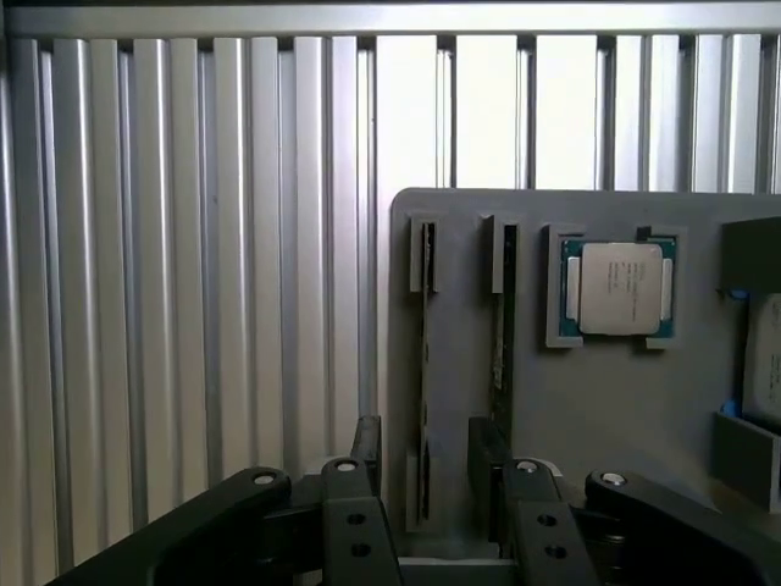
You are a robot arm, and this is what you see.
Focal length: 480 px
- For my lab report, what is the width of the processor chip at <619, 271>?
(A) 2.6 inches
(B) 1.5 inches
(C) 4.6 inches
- (B)
